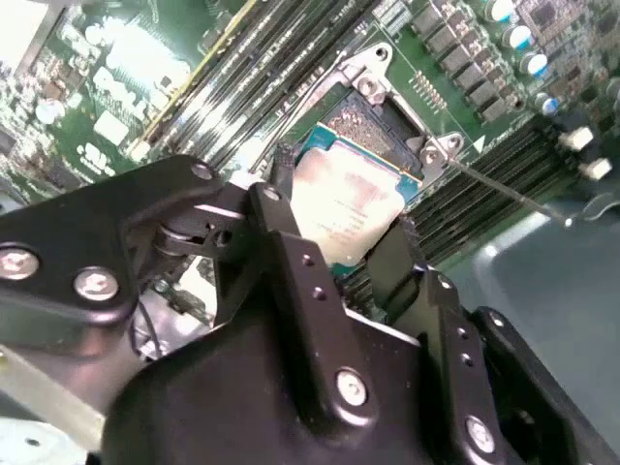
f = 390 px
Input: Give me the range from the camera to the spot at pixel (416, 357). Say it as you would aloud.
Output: nine centimetres
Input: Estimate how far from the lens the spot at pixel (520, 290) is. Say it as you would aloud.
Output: eighteen centimetres
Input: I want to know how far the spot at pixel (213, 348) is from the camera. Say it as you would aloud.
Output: six centimetres
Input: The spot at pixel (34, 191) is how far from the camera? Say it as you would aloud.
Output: twenty-one centimetres
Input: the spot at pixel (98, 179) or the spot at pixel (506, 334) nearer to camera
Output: the spot at pixel (506, 334)
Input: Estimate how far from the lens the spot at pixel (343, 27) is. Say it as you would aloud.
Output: sixteen centimetres
